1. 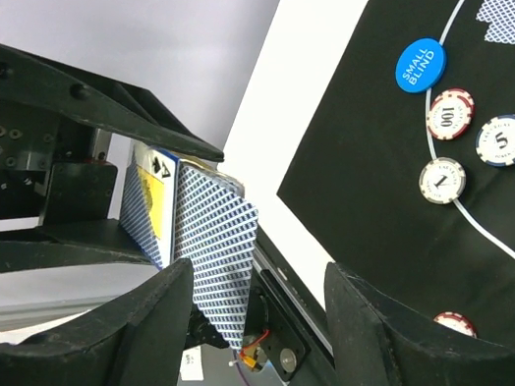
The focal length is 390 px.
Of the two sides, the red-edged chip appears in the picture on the right.
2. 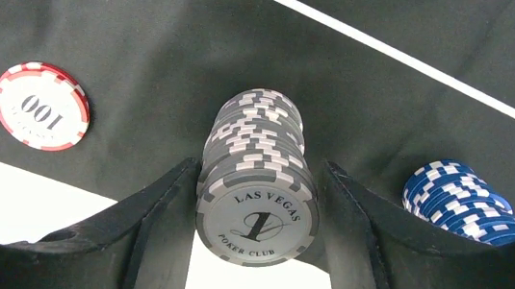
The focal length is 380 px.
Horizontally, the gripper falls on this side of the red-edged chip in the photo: right
